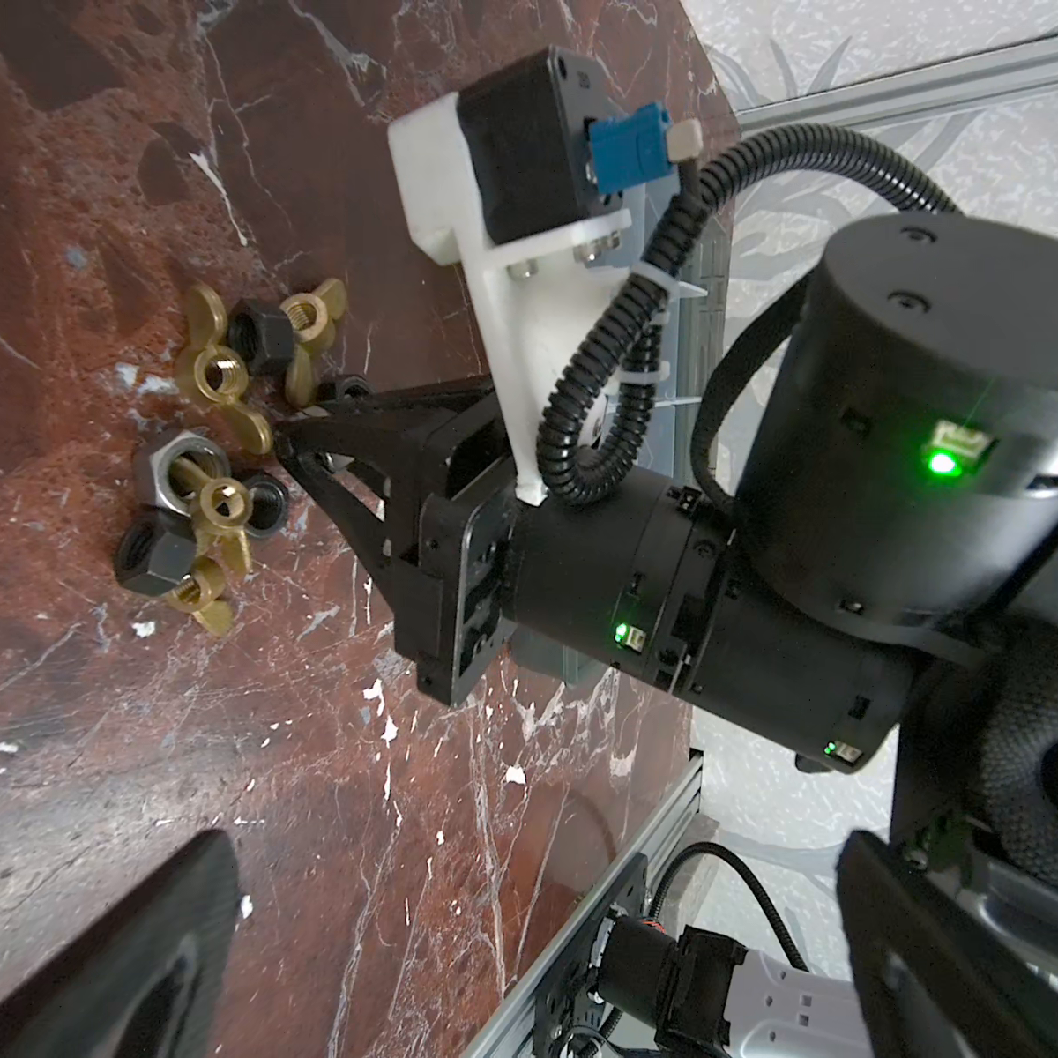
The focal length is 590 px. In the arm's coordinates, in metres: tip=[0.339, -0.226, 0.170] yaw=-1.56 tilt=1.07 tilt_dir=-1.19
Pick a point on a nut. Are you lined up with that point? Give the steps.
Nut: at (154, 548)
Spot straight below the gripper: (81, 670)
Error right in the picture ≈ 0.013 m
Error up in the picture ≈ 0.034 m
Picture right, in the arm's axes = (cos(yaw), sin(yaw)) = (cos(-1.56), sin(-1.56)) = (0.011, -1.000)
Picture up, in the arm's axes = (-sin(yaw), cos(yaw)) = (1.000, 0.011)
Move = error right × picture right + error up × picture up = 0.013 × (0.011, -1.000) + 0.034 × (1.000, 0.011) = (0.034, -0.013) m
Goal = tip + move = (0.339, -0.226) + (0.034, -0.013) = (0.373, -0.239) m
Length of the move = √(0.034² + (-0.013)²) = 0.036 m
Lined up (within 0.02 m)? 0.036 ≥ 0.02, so no
